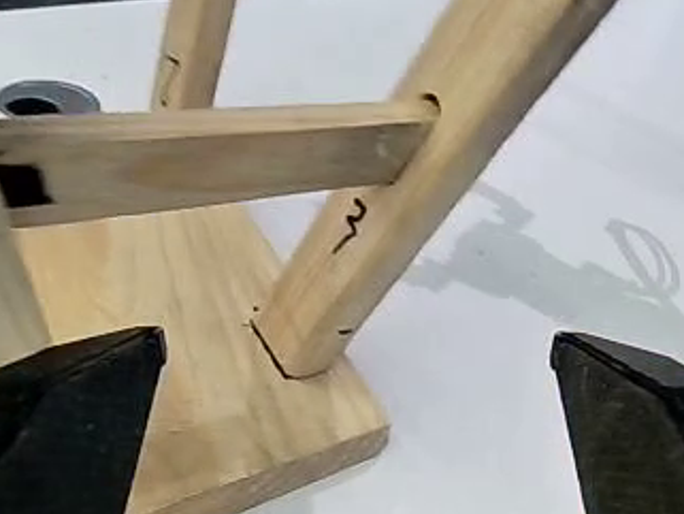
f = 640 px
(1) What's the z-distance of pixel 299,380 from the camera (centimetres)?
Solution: ~24.9 cm.
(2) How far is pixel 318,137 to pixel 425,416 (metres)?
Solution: ~0.160 m.
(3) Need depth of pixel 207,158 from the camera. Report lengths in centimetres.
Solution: ~14.9 cm.
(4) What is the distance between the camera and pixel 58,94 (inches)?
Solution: ~16.2 in.
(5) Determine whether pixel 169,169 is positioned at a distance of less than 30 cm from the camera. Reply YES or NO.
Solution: YES.
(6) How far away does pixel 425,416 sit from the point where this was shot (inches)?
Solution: ~10.9 in.
